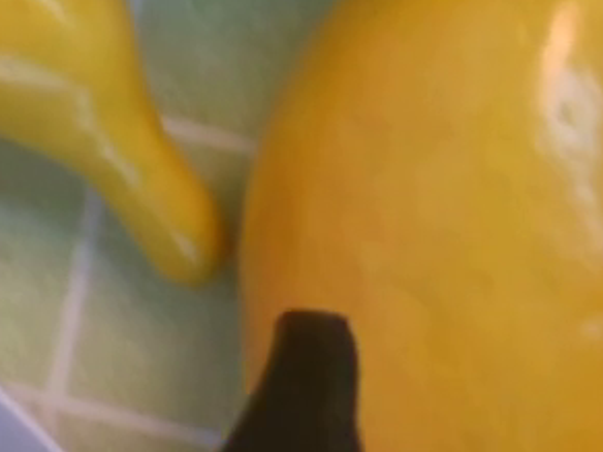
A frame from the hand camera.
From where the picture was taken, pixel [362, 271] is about 5.8 inches away.
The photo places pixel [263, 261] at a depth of 6.2 inches.
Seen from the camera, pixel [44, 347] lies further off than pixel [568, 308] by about 2.1 inches.
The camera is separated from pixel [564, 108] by 5.7 inches.
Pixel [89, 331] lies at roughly 7.8 inches from the camera.
